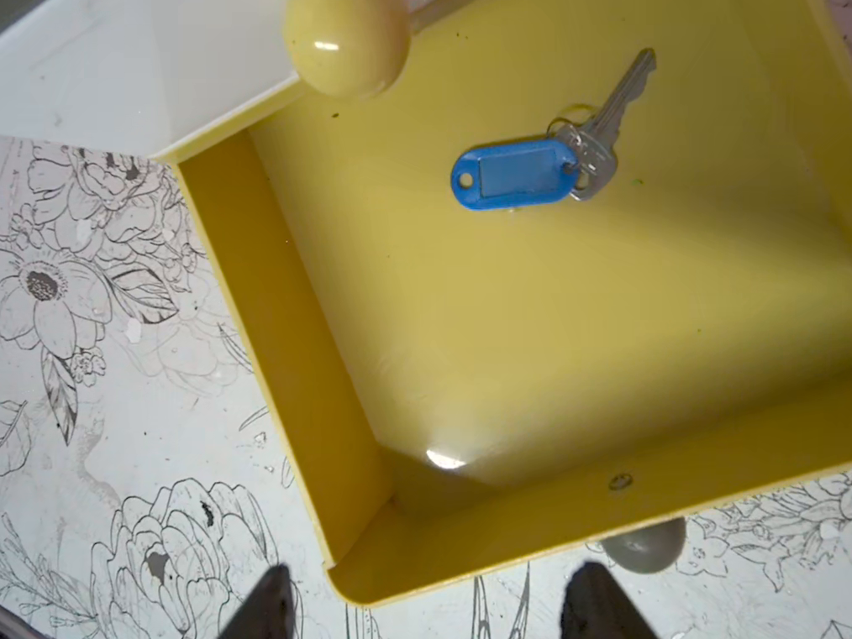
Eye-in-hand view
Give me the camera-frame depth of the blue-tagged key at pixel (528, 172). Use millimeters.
216 mm
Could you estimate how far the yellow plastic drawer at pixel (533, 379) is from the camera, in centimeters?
22.5 cm
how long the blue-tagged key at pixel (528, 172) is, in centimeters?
4.9 cm
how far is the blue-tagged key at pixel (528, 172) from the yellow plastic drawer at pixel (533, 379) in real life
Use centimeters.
7.6 cm
